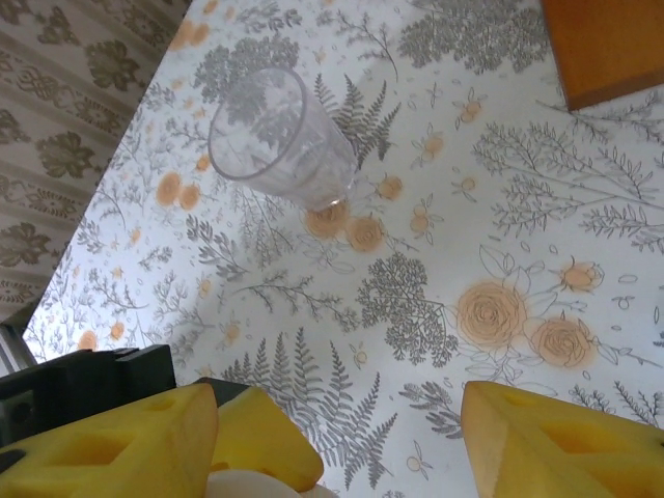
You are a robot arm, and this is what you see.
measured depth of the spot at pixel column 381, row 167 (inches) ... 12.4
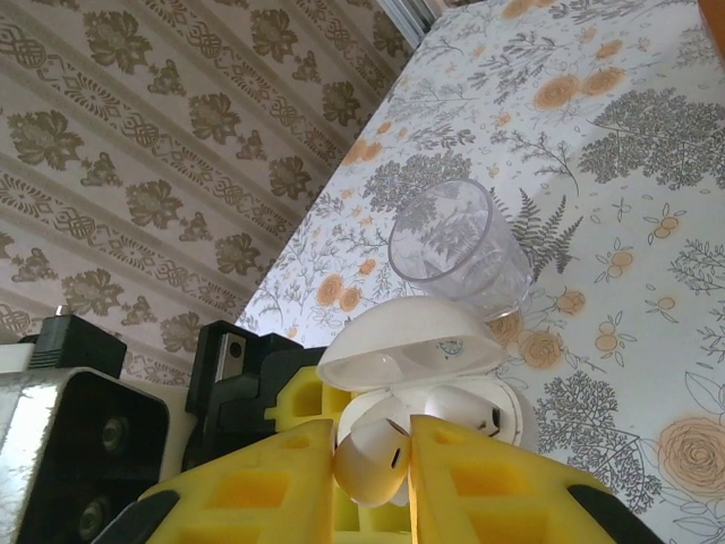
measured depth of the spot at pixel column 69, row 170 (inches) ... 20.7
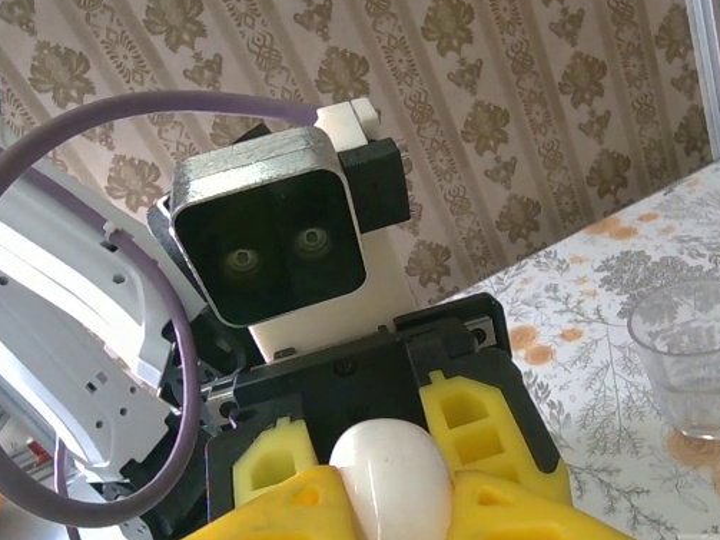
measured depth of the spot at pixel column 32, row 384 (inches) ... 15.0
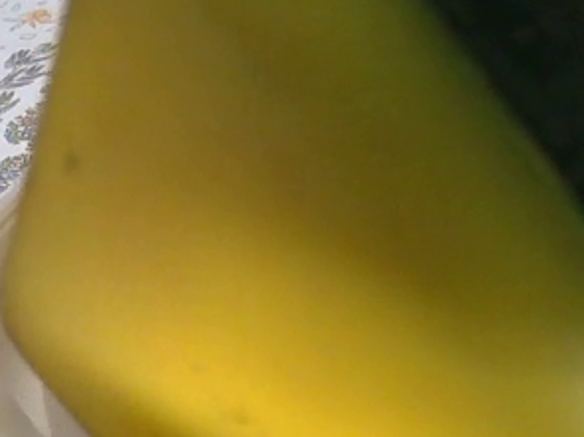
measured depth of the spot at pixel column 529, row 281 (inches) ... 1.2
